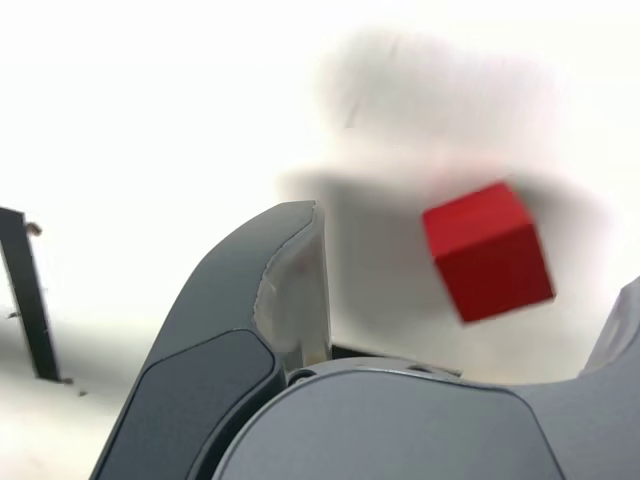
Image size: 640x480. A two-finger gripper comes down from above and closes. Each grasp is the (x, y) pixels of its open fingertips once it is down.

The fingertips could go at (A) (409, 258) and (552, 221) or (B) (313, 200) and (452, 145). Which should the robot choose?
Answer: A

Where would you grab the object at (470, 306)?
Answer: [[413, 262], [548, 216]]

